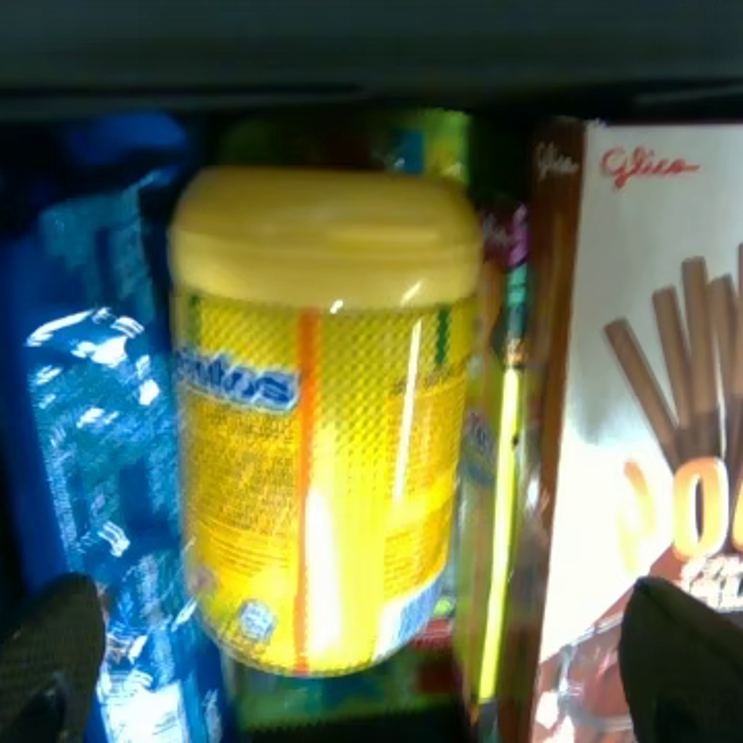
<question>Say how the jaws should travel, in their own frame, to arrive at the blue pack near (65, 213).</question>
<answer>left: 5 cm, up: 5 cm and forward: 5 cm</answer>
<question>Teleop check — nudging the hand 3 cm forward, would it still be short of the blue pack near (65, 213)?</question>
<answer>yep</answer>
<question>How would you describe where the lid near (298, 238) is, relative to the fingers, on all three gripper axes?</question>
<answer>left: 1 cm, up: 5 cm and forward: 3 cm</answer>
